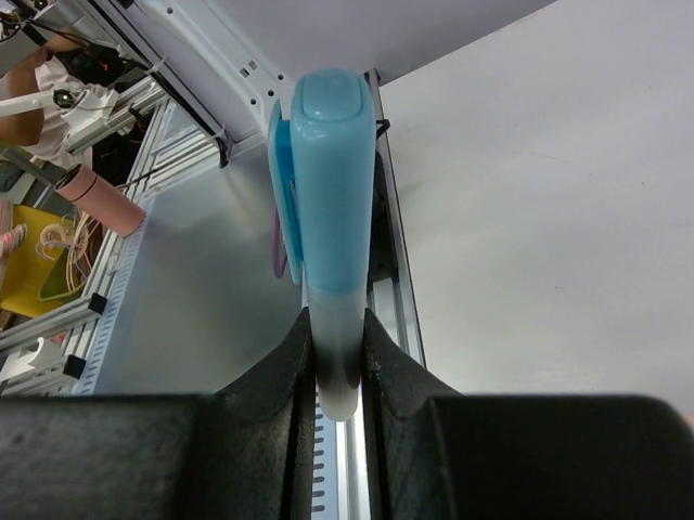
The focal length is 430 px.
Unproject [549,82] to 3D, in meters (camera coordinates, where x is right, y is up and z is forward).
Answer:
(0.239, 0.209, 0.491)

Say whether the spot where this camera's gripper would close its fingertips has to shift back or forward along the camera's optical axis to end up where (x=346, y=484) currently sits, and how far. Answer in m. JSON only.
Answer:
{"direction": "forward", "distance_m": 0.205}

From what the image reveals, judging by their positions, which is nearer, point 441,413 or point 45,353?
point 441,413

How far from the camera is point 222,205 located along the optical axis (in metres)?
0.690

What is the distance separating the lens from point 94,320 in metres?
0.682

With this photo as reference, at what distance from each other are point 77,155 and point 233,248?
100.1 cm

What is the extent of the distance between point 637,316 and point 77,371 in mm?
690

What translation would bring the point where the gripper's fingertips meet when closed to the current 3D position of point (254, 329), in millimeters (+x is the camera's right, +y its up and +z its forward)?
(-106, -61, 356)

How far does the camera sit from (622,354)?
0.308m

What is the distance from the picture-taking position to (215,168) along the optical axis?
0.769 metres

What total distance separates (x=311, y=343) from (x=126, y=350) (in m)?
0.582

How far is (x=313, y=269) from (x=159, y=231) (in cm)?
72.7

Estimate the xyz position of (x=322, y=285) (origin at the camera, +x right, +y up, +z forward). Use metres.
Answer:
(-0.005, -0.005, 0.095)

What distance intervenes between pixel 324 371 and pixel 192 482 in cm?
8.9

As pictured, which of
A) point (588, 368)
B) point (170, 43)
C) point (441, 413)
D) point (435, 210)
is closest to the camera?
point (441, 413)

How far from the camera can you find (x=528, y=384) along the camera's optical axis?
12.94 inches

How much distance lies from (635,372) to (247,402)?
12.67 inches

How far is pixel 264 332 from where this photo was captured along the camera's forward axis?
0.496 metres

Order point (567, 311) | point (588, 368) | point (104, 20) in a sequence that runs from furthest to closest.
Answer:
1. point (104, 20)
2. point (567, 311)
3. point (588, 368)

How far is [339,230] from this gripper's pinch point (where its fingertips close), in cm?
7.4

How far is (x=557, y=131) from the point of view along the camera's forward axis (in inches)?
17.58

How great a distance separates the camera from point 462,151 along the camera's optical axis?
19.63 inches

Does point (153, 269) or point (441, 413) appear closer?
point (441, 413)

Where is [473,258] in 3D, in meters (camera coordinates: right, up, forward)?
(0.126, 0.003, 0.414)

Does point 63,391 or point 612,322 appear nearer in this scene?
point 612,322

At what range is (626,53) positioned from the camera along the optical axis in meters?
0.459

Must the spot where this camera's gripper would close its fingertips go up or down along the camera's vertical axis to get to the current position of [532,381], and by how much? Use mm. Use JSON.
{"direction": "down", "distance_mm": 73}
